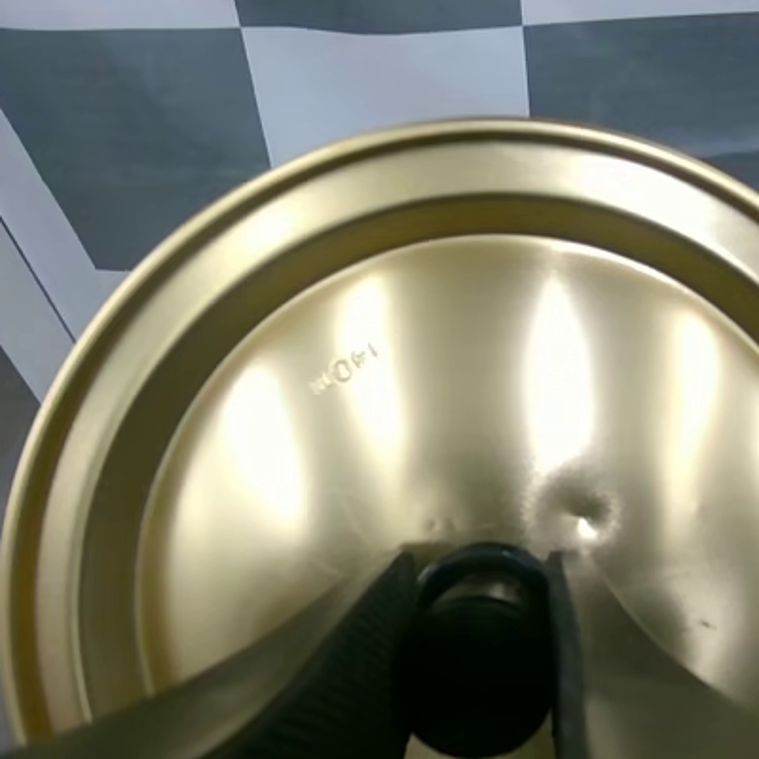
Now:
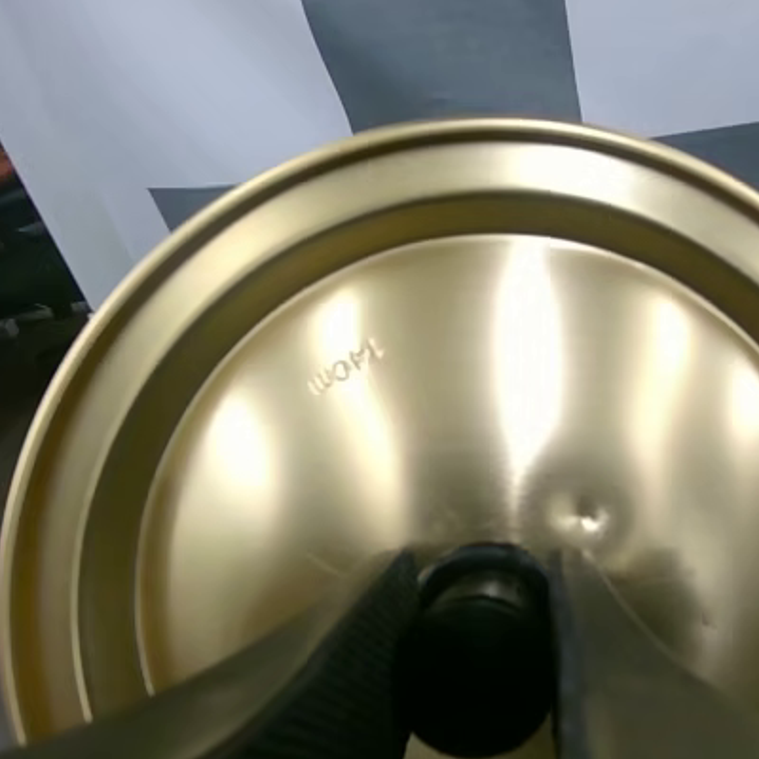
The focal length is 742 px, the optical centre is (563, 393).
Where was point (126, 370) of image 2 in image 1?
moved
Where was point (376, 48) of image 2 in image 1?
out of view
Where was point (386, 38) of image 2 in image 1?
out of view
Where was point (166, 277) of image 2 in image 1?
moved
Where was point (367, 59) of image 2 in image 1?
out of view
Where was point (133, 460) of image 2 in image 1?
moved
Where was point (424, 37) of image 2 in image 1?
out of view
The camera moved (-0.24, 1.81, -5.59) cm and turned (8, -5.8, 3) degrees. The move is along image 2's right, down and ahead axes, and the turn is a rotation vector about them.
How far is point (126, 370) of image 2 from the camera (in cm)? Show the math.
In image 1: it moved, so can't triangulate
Depth ≈ 14.3 cm
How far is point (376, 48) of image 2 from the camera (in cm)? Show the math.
In image 1: out of view, so can't triangulate
Depth ≈ 44.8 cm
